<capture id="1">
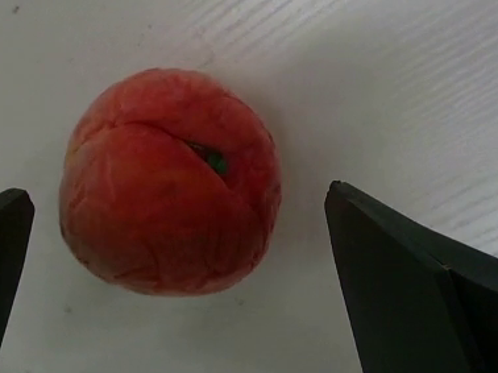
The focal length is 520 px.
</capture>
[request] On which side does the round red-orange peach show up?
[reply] left
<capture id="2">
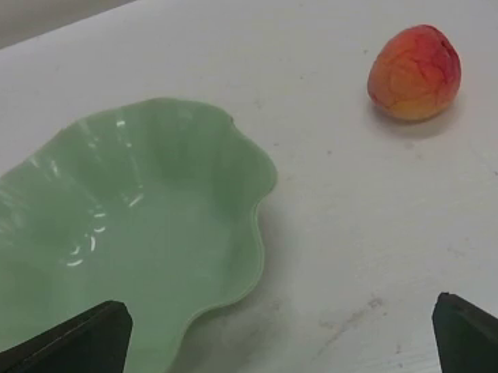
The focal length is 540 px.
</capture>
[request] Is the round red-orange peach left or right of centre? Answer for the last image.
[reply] right
